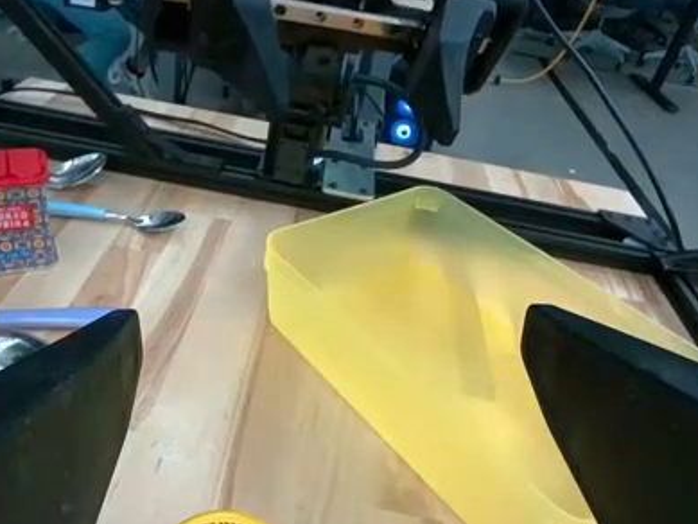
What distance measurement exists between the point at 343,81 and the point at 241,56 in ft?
0.818

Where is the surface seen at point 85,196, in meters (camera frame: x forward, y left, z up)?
(0.510, 0.240, 0.059)

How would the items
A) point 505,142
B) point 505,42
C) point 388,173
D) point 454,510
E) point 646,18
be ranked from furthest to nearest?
point 646,18, point 505,142, point 388,173, point 454,510, point 505,42

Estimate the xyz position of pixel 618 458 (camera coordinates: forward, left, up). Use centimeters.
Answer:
(8.8, -3.8, -2.8)

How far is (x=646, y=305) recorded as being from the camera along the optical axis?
1.775 ft

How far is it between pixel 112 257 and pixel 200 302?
0.281ft

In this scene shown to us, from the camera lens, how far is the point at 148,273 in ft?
1.460

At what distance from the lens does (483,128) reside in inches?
127.25

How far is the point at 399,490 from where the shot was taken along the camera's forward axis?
34.1 cm

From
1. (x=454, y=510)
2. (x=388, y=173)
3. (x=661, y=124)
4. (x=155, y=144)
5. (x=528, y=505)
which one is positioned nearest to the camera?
(x=528, y=505)

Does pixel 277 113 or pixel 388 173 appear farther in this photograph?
pixel 388 173

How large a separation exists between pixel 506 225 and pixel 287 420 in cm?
32.8

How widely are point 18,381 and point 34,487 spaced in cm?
1.3

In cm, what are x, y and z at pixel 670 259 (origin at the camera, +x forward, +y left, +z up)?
(56.5, -29.2, 0.3)

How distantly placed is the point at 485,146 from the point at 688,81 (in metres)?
2.542

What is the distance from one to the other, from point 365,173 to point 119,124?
24.2 centimetres

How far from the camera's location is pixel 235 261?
0.481m

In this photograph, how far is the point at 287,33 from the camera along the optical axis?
0.290 m

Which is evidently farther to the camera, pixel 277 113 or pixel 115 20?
pixel 115 20

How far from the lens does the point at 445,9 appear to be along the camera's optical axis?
273 mm

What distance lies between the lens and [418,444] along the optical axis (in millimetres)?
340

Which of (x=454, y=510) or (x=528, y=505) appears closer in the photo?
(x=528, y=505)

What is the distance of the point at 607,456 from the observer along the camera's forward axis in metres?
0.090
